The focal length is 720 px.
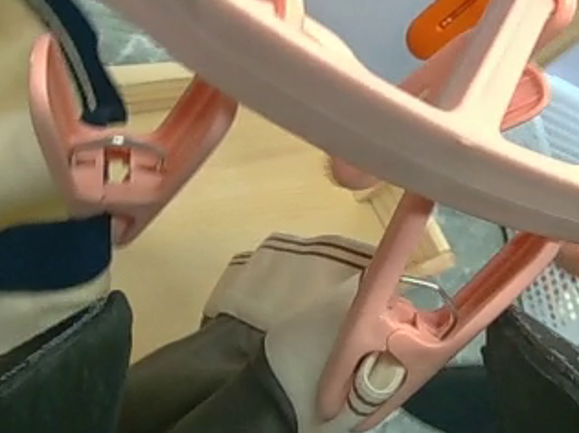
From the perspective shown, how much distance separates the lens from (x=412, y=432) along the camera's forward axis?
1.978ft

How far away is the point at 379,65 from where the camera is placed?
30.18 inches

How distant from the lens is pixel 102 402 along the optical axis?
0.133 metres

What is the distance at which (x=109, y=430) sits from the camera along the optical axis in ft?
0.449

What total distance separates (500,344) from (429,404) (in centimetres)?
10.0

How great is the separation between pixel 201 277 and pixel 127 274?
58 mm

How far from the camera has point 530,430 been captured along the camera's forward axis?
0.112 metres

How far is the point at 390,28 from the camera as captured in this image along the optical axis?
2.339 ft

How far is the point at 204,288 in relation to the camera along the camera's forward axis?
0.545 meters

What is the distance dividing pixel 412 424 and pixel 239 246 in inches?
8.36

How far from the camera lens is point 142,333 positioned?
0.501m

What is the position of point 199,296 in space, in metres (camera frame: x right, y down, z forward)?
(-0.066, 0.060, 0.540)

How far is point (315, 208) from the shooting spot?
2.136 ft

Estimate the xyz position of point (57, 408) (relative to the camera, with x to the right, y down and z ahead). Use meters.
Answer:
(-0.036, 0.030, 0.113)

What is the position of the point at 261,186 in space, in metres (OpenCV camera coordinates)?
(-0.023, -0.026, 0.626)
